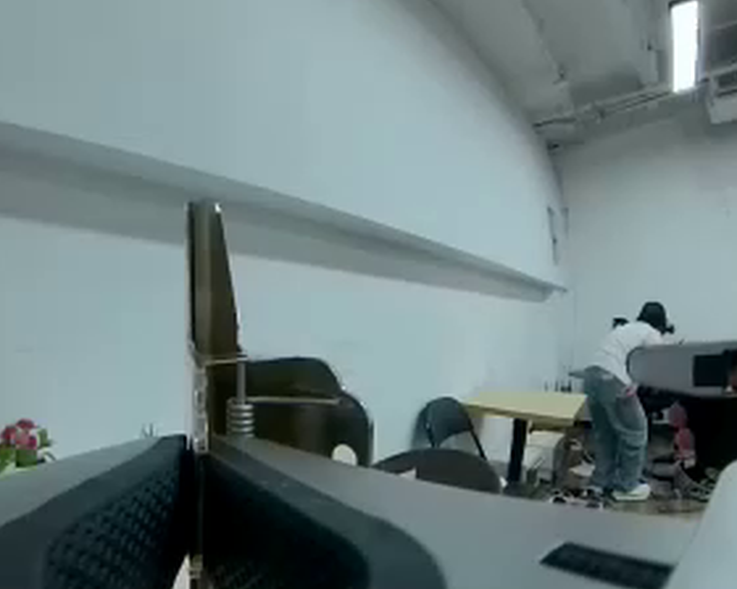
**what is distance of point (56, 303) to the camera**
69 cm

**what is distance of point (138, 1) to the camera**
70 cm

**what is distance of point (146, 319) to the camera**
88 cm

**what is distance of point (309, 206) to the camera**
122 cm

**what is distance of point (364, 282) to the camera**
167 cm

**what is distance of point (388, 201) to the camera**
152 cm

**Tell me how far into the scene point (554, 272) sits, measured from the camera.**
390 cm

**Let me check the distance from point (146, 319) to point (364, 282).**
95 cm

